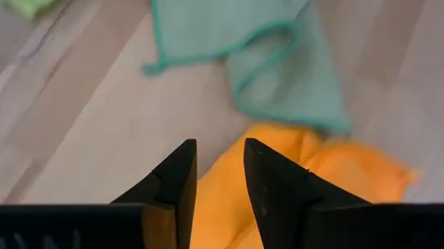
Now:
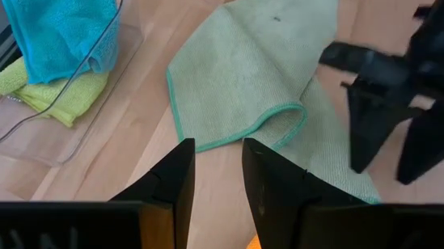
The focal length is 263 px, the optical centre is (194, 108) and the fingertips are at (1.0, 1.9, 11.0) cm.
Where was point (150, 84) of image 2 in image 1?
out of view
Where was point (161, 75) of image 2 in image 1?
out of view
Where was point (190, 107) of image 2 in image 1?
[173, 17]
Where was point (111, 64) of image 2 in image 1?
out of view
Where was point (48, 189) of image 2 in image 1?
[5, 86]
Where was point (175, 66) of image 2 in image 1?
out of view
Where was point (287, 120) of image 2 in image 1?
[277, 40]
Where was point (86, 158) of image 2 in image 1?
[49, 61]
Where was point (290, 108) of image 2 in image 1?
[284, 26]
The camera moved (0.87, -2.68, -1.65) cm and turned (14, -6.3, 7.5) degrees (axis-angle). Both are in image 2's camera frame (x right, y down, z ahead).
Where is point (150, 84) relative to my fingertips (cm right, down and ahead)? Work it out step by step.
In image 1: out of view, so can't triangulate
Depth by eye ≈ 34.8 cm
Right of the camera = (x − centre x) × depth ÷ focal length = (150 − 194) × 34.8 ÷ 263 = -5.8 cm
Down from the camera = (y − centre y) × depth ÷ focal length = (84 − 108) × 34.8 ÷ 263 = -3.2 cm
From the fingertips = (right, down, depth) − fingertips = (-5.8, -3.2, 34.8) − (1.0, 1.9, 11.0) = (-6.8, -5.1, 23.8) cm
If I closed now, would that point be between the fingertips? no
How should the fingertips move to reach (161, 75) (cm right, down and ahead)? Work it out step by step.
In image 1: out of view, so can't triangulate
Depth by eye ≈ 35.3 cm
Right of the camera = (x − centre x) × depth ÷ focal length = (161 − 194) × 35.3 ÷ 263 = -4.4 cm
Down from the camera = (y − centre y) × depth ÷ focal length = (75 − 108) × 35.3 ÷ 263 = -4.4 cm
From the fingertips = (right, down, depth) − fingertips = (-4.4, -4.4, 35.3) − (1.0, 1.9, 11.0) = (-5.4, -6.3, 24.3) cm
If I closed now, would that point be between the fingertips? no
